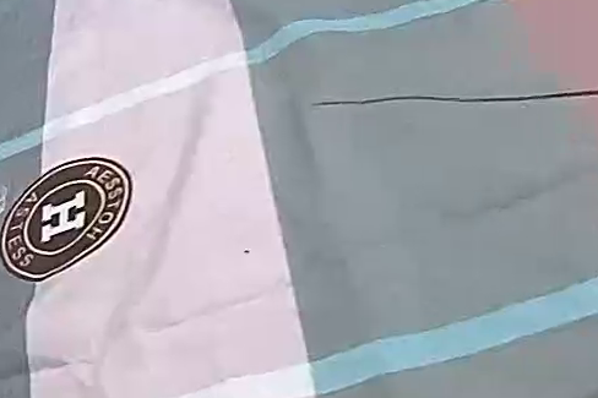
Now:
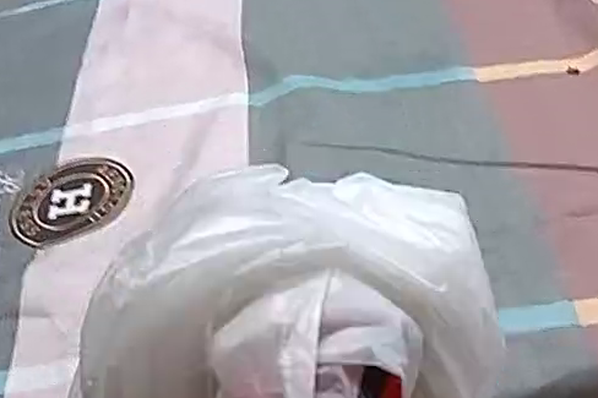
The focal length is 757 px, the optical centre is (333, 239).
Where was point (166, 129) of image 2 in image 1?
[158, 110]
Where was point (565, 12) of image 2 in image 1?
out of view
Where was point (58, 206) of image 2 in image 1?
[50, 225]
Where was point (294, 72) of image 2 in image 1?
[293, 18]
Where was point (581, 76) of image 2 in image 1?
out of view
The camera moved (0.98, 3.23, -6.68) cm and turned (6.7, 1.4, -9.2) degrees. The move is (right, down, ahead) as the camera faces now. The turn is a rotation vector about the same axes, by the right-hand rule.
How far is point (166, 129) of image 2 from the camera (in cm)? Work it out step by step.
Same point in image 1: (158, 110)
Lens distortion: small
Corrected for the turn = (158, 110) rotated by (-6.7, -1.4, 9.2) degrees = (157, 171)
Disparity in y = 171 − 129 = 42 px
Pixels from centre = 171 − 239 = -68 px
Depth = (focal length × move down − pixels from centre × move ahead) / disparity = (757 × 3.23 − (-68) × (-6.68)) / 42 = (2445.11 − 454.24) / 42 = 1990.87 / 42 = 47.4 cm
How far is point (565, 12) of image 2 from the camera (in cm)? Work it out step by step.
Same point in image 1: out of view, so can't triangulate
Depth ≈ 53.3 cm
